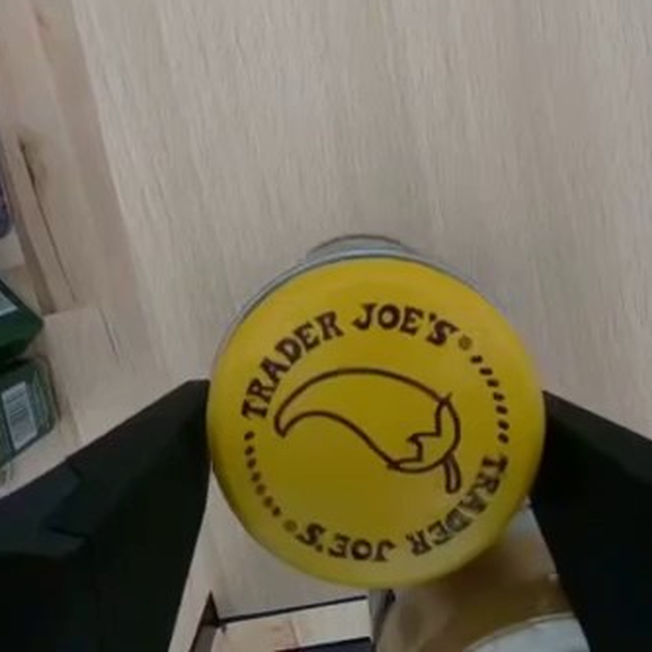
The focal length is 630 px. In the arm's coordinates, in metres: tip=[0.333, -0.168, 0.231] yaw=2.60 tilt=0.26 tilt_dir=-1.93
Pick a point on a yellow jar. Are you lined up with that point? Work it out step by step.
Yellow jar: at (373, 410)
Where the gripper would land: (370, 414)
Error right in the image ≈ -0.001 m
Error up in the image ≈ 0.008 m
Image right, in the arm's axes = (cos(yaw), sin(yaw)) = (cos(2.60), sin(2.60)) = (-0.857, 0.516)
Image up, in the arm's axes = (-sin(yaw), cos(yaw)) = (-0.516, -0.857)
Move = error right · image right + error up · image up = -0.001 · (-0.857, 0.516) + 0.008 · (-0.516, -0.857) = (-0.003, -0.007) m
New position = tip + move = (0.333, -0.168) + (-0.003, -0.007) = (0.330, -0.175) m
Distance to move = √((-0.003)² + (-0.007)²) = 0.008 m
Lined up (within 0.02 m)? 0.008 < 0.02, so yes
